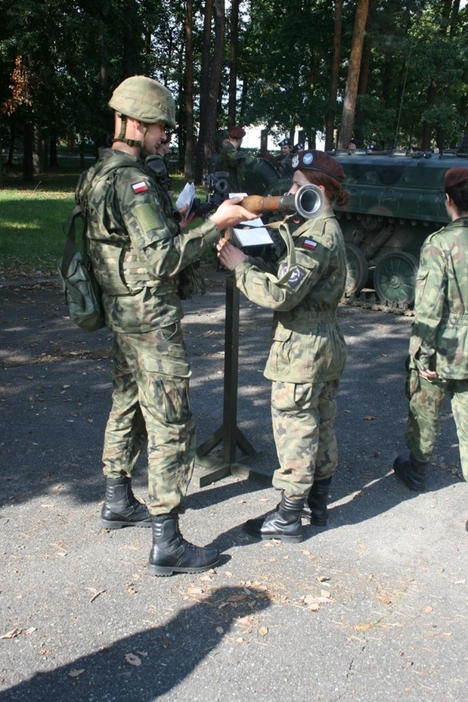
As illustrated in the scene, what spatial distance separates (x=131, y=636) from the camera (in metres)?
3.19

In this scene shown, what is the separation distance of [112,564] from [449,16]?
30300 millimetres

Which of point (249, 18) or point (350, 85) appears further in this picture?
point (249, 18)

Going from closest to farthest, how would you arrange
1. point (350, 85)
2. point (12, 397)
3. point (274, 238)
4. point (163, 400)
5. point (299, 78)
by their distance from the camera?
point (163, 400)
point (12, 397)
point (274, 238)
point (350, 85)
point (299, 78)

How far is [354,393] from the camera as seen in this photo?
6.60 metres

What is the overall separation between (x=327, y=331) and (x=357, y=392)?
2847 millimetres

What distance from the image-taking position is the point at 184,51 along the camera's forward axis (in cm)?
4059

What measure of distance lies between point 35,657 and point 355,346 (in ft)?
18.9

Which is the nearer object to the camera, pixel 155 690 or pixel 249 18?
pixel 155 690

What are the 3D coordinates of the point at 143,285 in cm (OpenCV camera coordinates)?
(-42, -30, 354)

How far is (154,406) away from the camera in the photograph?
3.61 metres

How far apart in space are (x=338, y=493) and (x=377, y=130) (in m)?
26.1

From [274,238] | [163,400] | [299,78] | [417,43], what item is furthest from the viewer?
[299,78]

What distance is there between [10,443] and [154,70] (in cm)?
2808

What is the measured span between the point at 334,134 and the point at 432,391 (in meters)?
32.7

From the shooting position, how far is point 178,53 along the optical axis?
137 ft

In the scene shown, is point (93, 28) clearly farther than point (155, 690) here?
Yes

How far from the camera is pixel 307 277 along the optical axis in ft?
11.9

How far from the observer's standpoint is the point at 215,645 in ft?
10.3

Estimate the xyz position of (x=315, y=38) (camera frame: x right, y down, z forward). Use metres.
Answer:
(3.32, -12.80, 31.70)

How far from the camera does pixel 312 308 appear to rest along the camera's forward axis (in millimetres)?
3838

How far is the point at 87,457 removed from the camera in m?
5.04

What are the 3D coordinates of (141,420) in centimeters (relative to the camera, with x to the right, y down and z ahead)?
(-48, 36, 398)
